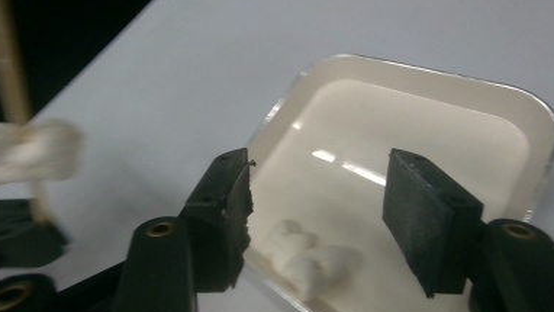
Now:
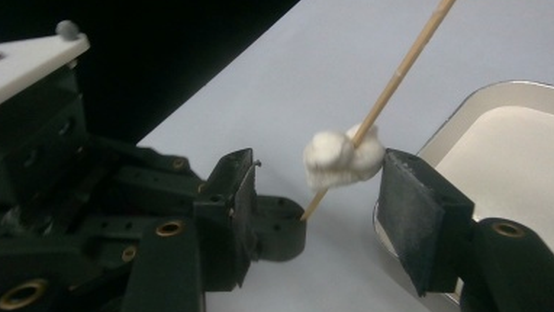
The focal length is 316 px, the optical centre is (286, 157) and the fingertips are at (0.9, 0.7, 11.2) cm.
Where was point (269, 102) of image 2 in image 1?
[132, 95]
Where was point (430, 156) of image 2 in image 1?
[267, 139]
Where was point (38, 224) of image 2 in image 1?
out of view
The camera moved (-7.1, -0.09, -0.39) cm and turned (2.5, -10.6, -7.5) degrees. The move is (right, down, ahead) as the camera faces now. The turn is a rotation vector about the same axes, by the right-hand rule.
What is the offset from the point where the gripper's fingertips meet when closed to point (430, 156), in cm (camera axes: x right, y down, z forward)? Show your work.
Match in image 1: (267, 139)
Lens distortion: small
Without the rotation = (267, 139) rotated by (-2.5, 10.6, 7.5) degrees = (327, 154)
Parallax in x = 327 - 430 = -103 px
Pixels from centre = 327 - 286 = 41 px
Depth = (focal length * move right - pixels from centre * move ahead) / parallax = (316 * (-7.1) - 41 * (-0.39)) / (-103) = (-2243.6 - (-15.99)) / (-103) = -2227.61 / (-103) = 21.6 cm
Right of the camera = (x - centre x) * depth / focal length = (430 - 286) * 21.6 / 316 = 9.8 cm
Down from the camera = (y - centre y) * depth / focal length = (156 - 157) * 21.6 / 316 = -0.1 cm
Offset = (right, down, depth) - fingertips = (9.8, -0.1, 21.6) - (0.9, 0.7, 11.2) = (8.9, -0.8, 10.4) cm
If I closed now, would that point be between the fingertips? no
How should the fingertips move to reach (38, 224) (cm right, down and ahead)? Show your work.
Match in image 1: out of view, so can't triangulate
Depth: about 11.8 cm
Right of the camera = (x - centre x) * depth / focal length = (38 - 286) * 11.8 / 316 = -9.3 cm
Down from the camera = (y - centre y) * depth / focal length = (224 - 157) * 11.8 / 316 = 2.5 cm
Offset = (right, down, depth) - fingertips = (-9.3, 2.5, 11.8) - (0.9, 0.7, 11.2) = (-10.2, 1.8, 0.6) cm
If I closed now, would that point be between the fingertips? no
